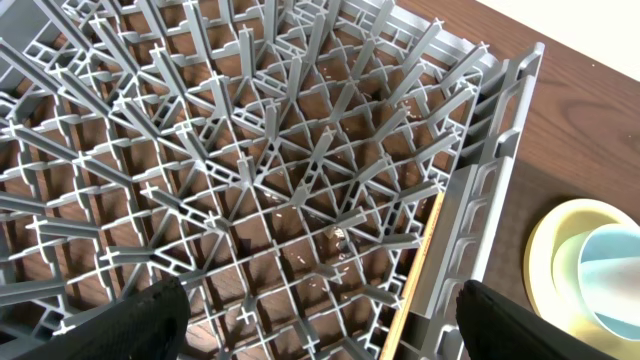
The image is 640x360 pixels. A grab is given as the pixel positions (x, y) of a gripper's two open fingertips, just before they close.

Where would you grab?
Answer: [[132, 277], [137, 235]]

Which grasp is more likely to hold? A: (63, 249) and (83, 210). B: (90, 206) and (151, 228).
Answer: A

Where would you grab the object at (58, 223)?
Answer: [[66, 249], [82, 209]]

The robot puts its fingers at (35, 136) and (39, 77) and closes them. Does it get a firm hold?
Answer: No

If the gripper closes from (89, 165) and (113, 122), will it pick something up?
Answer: No

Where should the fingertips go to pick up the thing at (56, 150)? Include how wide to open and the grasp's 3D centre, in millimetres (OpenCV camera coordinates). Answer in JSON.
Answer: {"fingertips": [[42, 172], [71, 127]], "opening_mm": 45, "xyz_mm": [-235, -28, 284]}

